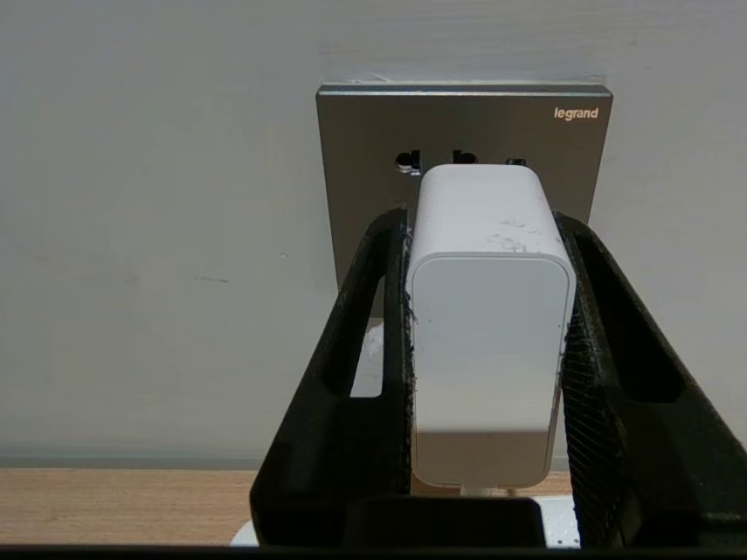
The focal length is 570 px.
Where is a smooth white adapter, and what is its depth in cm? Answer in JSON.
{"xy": [489, 274], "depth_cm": 8.4}
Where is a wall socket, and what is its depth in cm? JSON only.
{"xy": [400, 128], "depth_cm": 15.7}
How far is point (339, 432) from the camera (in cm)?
7.1
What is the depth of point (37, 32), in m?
0.147
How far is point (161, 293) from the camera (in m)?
0.192
